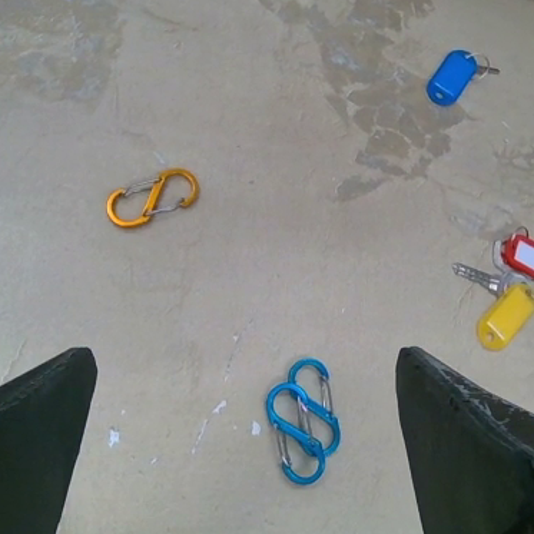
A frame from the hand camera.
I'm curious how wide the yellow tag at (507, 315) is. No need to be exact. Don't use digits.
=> two centimetres
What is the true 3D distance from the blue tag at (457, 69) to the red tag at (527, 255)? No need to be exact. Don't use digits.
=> thirteen centimetres
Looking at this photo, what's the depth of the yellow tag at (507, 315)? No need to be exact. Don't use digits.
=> thirty-four centimetres
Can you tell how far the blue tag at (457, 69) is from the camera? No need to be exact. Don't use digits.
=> thirty-seven centimetres
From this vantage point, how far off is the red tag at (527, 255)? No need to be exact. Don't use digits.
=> thirty-five centimetres
